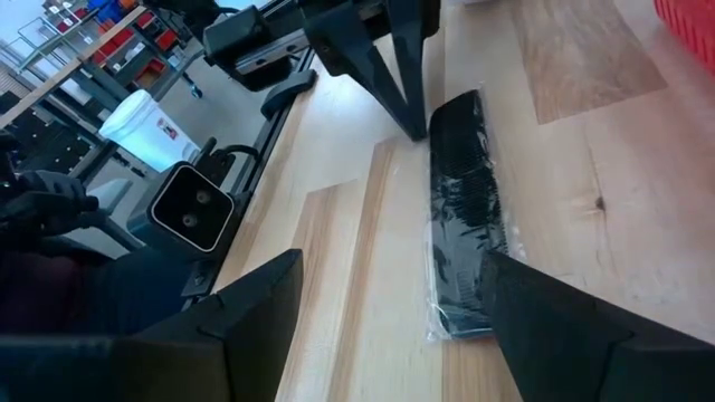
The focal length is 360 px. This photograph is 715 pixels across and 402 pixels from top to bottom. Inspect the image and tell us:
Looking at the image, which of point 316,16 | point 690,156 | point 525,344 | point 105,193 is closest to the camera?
point 525,344

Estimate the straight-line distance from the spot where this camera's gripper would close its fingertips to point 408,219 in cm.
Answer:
5.9

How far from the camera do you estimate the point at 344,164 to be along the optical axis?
0.220m

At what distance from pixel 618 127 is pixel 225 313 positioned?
151mm

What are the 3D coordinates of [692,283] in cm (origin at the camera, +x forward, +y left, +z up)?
(9.7, -9.1, -2.2)

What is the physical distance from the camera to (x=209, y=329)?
0.060 meters

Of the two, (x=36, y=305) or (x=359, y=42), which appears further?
(x=36, y=305)

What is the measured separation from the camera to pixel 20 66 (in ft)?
8.960

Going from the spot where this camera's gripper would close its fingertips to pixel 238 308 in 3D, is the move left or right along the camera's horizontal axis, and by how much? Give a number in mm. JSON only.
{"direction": "left", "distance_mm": 33}

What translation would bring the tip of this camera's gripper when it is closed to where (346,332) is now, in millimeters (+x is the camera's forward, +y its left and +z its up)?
(37, 15, -34)

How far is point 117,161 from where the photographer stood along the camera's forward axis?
317.5cm

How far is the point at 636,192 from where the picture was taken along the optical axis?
0.392 ft

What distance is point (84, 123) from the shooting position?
9.505 ft

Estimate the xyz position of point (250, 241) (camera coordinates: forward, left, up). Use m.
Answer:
(0.223, 0.065, -0.025)

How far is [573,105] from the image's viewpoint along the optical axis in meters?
0.155

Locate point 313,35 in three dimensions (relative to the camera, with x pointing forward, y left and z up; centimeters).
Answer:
(18.7, 2.3, 8.6)

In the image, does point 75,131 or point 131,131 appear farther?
point 75,131

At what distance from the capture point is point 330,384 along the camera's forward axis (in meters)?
0.136

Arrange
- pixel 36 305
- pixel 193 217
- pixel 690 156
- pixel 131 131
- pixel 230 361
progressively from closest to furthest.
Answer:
pixel 230 361 → pixel 690 156 → pixel 193 217 → pixel 36 305 → pixel 131 131

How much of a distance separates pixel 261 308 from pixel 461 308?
7.9cm

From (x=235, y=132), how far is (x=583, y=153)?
277.6 centimetres

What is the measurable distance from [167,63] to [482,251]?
4.314 meters

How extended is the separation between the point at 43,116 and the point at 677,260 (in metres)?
3.621

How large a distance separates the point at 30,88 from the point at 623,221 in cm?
380.0

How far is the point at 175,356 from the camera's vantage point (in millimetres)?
45

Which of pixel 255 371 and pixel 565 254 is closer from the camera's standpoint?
pixel 255 371

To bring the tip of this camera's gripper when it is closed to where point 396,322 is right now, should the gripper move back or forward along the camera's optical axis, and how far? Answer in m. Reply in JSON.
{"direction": "forward", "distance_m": 0.028}
